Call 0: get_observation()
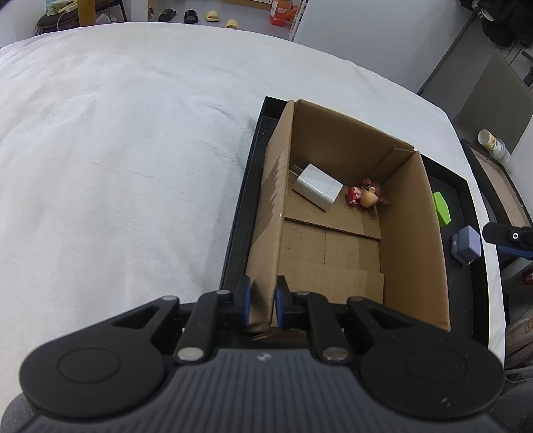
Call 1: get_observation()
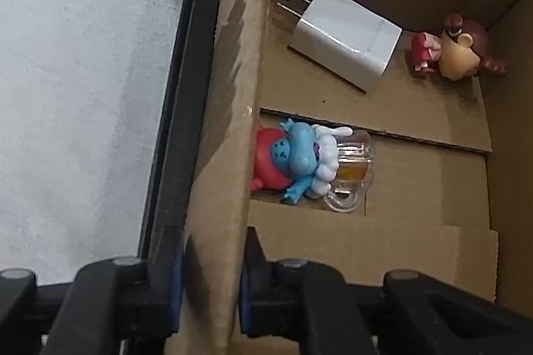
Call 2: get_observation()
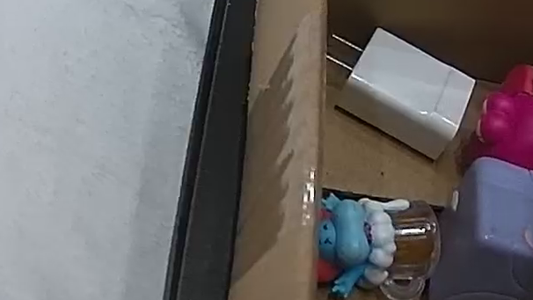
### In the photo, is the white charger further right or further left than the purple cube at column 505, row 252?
Left.

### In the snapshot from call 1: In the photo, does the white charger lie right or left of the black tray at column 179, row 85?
Right.

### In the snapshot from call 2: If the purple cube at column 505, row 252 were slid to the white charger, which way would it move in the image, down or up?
Up.

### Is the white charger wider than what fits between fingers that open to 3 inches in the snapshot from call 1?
No.

